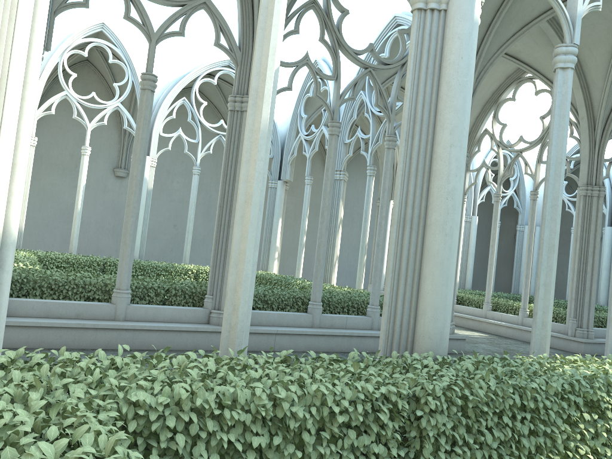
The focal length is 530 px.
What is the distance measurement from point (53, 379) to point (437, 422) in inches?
86.4

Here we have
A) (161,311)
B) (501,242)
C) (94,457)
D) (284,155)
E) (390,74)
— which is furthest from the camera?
(501,242)

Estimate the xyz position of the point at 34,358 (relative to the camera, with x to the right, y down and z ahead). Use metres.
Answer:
(-1.40, 0.66, 2.73)

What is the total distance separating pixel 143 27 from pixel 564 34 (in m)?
5.81

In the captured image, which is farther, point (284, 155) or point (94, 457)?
point (284, 155)

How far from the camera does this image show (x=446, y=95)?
4.44 meters

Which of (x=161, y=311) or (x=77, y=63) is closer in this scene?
(x=161, y=311)

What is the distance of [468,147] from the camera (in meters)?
17.0

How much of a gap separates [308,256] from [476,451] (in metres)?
20.4

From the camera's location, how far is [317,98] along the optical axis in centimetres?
950

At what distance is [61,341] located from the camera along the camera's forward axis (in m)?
7.14

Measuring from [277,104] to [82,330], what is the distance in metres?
13.7

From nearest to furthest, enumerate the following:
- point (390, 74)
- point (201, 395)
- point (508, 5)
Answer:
point (201, 395), point (508, 5), point (390, 74)

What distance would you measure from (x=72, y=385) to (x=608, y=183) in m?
23.5

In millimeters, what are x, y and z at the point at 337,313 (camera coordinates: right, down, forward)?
(597, 1598, 10084)

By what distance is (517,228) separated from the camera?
24239mm

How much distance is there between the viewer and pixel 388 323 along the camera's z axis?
175 inches

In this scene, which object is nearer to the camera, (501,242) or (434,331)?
(434,331)

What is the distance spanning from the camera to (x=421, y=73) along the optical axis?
14.9ft

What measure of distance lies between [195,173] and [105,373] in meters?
14.7

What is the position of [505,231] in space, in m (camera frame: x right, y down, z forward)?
(11.24, 0.12, 29.79)

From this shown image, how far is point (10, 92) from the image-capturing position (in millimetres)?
3009

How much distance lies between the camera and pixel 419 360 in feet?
13.4
